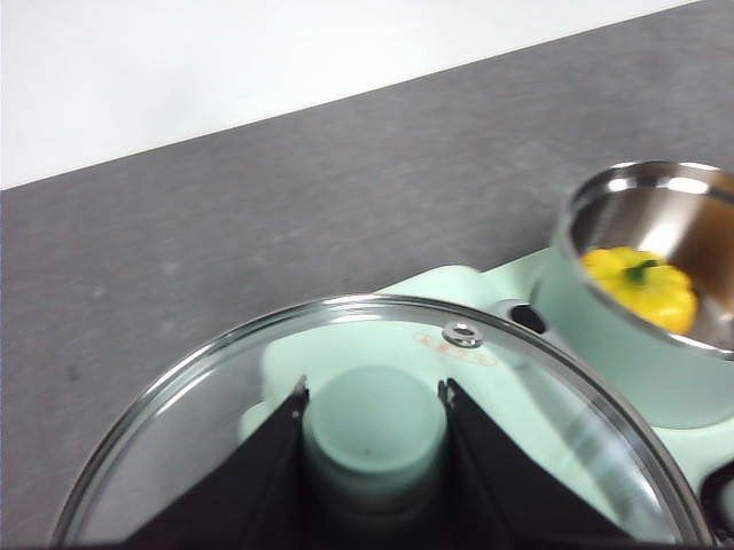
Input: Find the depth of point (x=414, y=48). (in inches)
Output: 26.9 inches
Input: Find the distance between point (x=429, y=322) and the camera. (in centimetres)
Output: 18.3 centimetres
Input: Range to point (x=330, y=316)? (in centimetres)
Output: 18.5 centimetres
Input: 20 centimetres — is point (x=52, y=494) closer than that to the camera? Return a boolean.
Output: False
